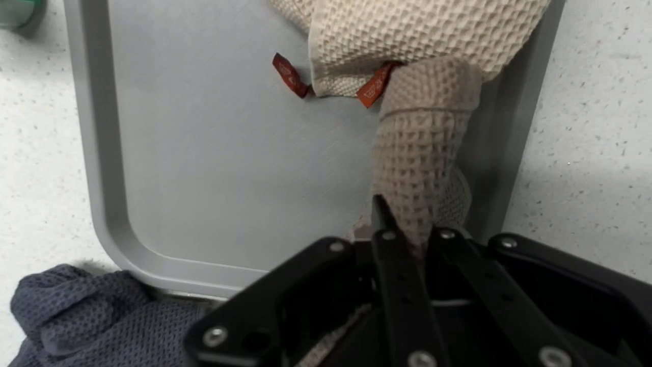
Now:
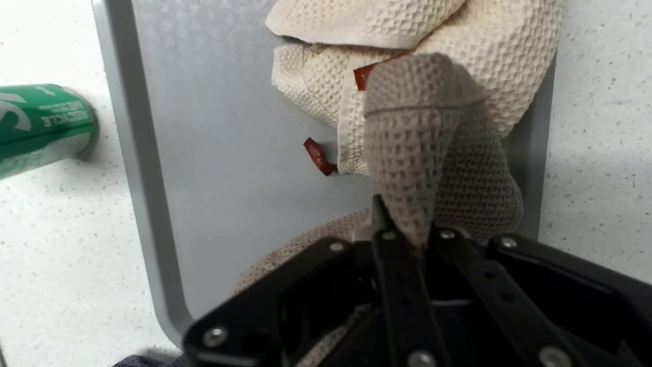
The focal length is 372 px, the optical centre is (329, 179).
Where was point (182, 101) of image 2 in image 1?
out of view
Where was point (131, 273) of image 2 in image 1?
[72, 176]
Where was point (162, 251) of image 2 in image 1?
[105, 153]
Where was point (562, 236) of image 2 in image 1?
[537, 199]
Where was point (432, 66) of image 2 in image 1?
moved
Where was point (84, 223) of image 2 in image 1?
[23, 112]
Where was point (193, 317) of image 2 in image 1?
[135, 233]
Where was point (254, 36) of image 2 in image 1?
out of view
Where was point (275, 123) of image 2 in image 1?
[246, 24]
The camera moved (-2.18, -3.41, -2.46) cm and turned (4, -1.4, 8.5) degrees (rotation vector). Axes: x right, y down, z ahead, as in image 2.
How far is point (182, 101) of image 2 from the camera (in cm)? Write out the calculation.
Same point in image 1: out of view, so can't triangulate
Estimated depth ≈ 28.1 cm
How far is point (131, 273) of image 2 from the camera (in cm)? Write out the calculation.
Same point in image 1: (72, 176)
Lens distortion: small
With the camera's turn undone = (72, 176) rotated by (-4, 1.4, -8.5) degrees = (88, 239)
Parallax in x = 88 - 131 = -43 px
Pixels from centre = 88 - 329 = -241 px
Depth = (focal length × move right - pixels from centre × move ahead) / parallax = (372 × (-2.18) - (-241) × (-2.46)) / (-43) = (-810.96 - 592.86) / (-43) = -1403.82 / (-43) = 32.6 cm
